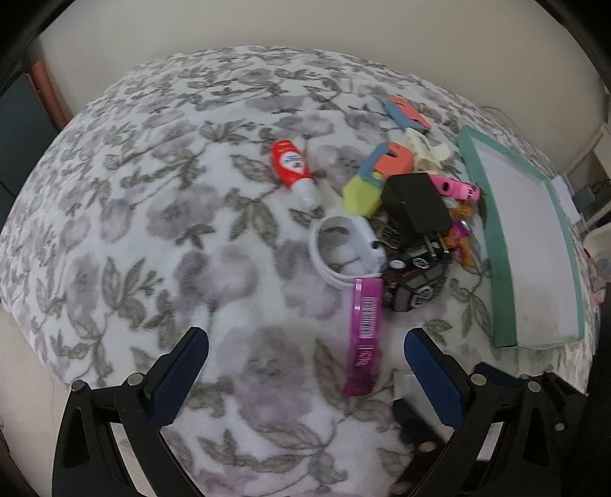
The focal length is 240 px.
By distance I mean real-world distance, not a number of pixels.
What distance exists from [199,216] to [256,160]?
7.8 cm

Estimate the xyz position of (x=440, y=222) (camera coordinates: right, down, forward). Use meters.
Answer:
(0.097, -0.029, 0.146)

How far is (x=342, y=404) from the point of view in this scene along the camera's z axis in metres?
0.138

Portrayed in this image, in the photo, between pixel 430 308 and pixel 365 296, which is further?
pixel 430 308

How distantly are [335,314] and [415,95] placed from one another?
1.276 feet

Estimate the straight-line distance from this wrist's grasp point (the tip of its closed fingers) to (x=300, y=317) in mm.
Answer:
29

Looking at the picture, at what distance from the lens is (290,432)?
12.9cm

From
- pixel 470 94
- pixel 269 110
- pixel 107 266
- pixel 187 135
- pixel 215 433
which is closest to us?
pixel 215 433

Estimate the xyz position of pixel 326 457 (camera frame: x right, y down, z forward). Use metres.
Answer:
(0.016, 0.136, 0.122)

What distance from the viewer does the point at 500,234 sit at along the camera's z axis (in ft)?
0.558

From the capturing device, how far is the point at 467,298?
0.173 m

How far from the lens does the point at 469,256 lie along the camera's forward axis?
167 millimetres

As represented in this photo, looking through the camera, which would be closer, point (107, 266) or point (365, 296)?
point (365, 296)

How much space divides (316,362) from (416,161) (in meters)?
0.204

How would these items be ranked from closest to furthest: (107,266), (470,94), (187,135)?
(107,266) → (187,135) → (470,94)

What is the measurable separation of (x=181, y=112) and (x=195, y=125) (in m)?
0.059

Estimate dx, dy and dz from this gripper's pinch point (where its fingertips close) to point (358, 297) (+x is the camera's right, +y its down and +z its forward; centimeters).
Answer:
(3.4, -1.3, 1.1)

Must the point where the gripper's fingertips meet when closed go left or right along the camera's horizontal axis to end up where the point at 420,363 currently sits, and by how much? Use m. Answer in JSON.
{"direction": "right", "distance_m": 0.053}

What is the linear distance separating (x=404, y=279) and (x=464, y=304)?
0.087 meters

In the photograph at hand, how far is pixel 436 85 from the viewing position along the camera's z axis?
33.3 centimetres

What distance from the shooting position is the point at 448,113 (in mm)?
287

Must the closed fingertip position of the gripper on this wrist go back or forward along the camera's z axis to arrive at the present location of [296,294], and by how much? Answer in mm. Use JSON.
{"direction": "forward", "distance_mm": 35}

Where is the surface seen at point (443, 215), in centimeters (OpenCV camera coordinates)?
(10.3, -3.5, 14.9)

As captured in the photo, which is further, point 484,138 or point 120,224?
point 484,138

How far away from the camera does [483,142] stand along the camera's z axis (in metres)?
0.240

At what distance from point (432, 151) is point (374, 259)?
161 millimetres

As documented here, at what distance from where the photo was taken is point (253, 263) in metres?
0.171
